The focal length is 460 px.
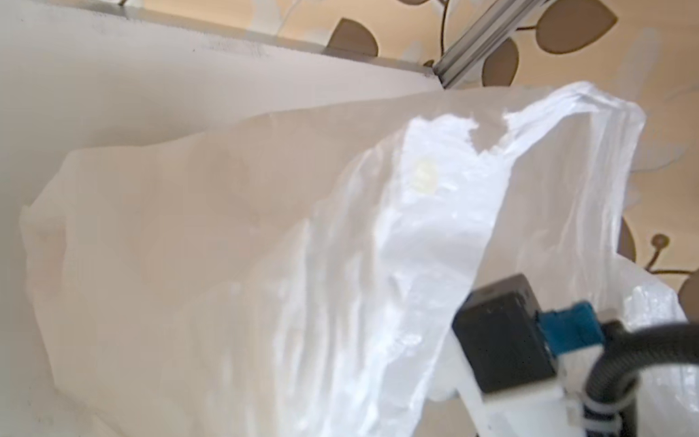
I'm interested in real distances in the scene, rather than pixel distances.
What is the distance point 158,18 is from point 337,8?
0.738 feet

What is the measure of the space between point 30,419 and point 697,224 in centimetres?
69.2

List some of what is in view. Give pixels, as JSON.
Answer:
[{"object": "plastic bag", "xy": [431, 206]}]

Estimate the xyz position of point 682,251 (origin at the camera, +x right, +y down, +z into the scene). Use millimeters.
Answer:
(379, 42, 608)

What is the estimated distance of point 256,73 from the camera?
520 mm

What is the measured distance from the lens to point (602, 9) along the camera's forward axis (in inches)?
26.45

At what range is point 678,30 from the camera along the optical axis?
0.617m

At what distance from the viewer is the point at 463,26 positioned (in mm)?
747

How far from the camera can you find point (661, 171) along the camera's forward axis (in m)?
0.625

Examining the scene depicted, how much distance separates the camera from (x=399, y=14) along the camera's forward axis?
66.5 cm

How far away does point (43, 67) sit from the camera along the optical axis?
364mm

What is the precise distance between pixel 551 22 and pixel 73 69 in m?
0.622

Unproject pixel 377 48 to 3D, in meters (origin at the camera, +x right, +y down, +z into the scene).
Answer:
(0.032, -0.224, 0.704)

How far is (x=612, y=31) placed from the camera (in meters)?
0.663
